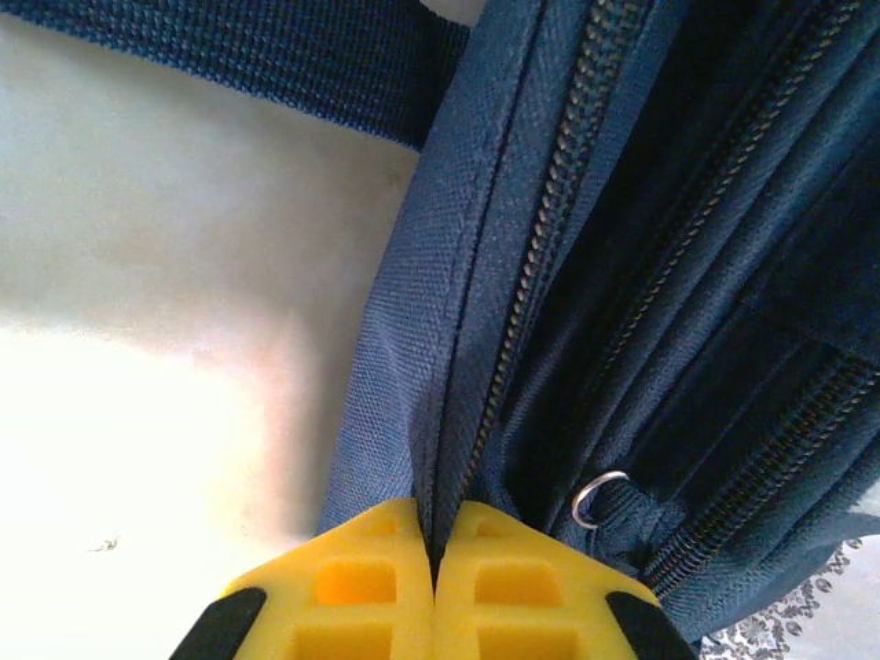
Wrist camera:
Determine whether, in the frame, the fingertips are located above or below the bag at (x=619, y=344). In the frame, the fingertips are below the bag at (x=619, y=344).
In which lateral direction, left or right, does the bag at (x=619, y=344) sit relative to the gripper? I'm going with right.
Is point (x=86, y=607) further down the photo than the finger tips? Yes.
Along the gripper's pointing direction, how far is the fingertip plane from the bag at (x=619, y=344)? Close to 3.5 centimetres.
